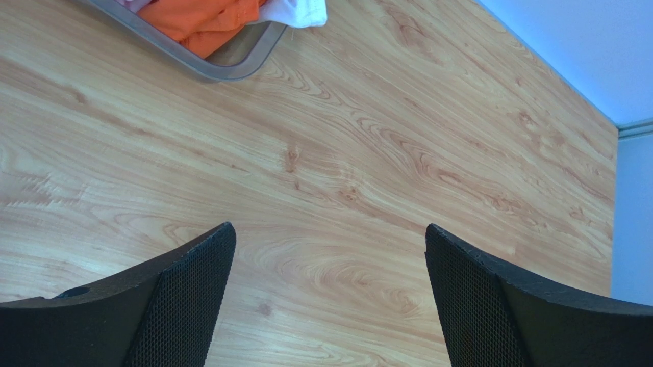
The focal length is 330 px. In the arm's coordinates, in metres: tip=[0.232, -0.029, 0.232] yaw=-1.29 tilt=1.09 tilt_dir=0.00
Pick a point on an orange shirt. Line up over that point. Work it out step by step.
Orange shirt: at (203, 19)
Going straight down, the gripper lands at: (228, 232)
Offset right in the image ≈ -0.045 m
Offset up in the image ≈ 0.193 m
Image right, in the arm's axes = (cos(yaw), sin(yaw)) = (cos(-1.29), sin(-1.29)) = (0.277, -0.961)
Image up, in the arm's axes = (-sin(yaw), cos(yaw)) = (0.961, 0.277)
Move = offset right × image right + offset up × image up = -0.045 × (0.277, -0.961) + 0.193 × (0.961, 0.277) = (0.173, 0.097) m
New position = tip + move = (0.232, -0.029) + (0.173, 0.097) = (0.405, 0.068) m
Distance to move = √(0.173² + 0.097²) = 0.198 m
Lined up before moving (within 0.02 m)? 0.198 ≥ 0.02, so no
